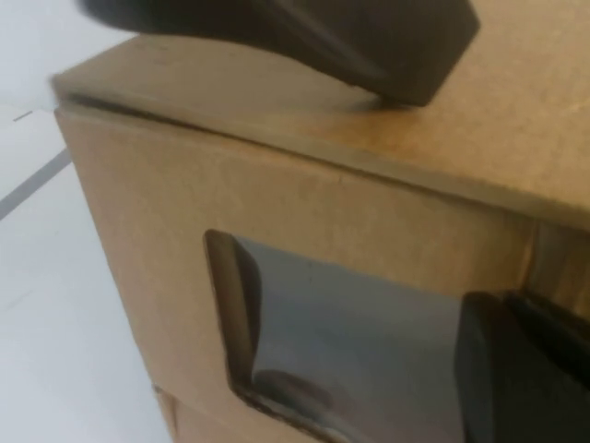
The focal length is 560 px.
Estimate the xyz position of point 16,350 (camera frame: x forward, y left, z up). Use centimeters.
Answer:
(47.1, 22.8, -10.3)

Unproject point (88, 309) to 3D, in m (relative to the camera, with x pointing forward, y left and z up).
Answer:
(0.502, 0.179, -0.073)

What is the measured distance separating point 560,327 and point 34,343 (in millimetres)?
471

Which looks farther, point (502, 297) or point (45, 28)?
point (45, 28)

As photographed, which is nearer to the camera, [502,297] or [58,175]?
[502,297]

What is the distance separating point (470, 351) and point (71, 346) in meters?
0.430

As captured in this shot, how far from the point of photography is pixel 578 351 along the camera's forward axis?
0.271 feet

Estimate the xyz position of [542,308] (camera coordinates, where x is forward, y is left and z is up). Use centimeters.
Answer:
(9.8, -4.4, -1.4)

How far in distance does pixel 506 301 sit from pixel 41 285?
51.3cm

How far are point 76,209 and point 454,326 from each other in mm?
581

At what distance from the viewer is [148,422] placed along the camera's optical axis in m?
0.404

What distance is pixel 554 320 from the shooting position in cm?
9.3

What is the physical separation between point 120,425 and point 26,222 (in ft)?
1.025

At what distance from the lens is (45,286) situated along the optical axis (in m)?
0.533

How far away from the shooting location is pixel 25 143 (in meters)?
0.762

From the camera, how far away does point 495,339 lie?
0.271 ft

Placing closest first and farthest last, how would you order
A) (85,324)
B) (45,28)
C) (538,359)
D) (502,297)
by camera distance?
(538,359), (502,297), (85,324), (45,28)

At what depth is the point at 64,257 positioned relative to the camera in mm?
565

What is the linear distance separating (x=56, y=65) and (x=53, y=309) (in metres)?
0.366

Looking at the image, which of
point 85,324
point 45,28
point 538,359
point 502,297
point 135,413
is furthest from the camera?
point 45,28

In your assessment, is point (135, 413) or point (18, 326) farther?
point (18, 326)

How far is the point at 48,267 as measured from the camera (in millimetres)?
556

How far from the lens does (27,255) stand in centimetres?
57.5
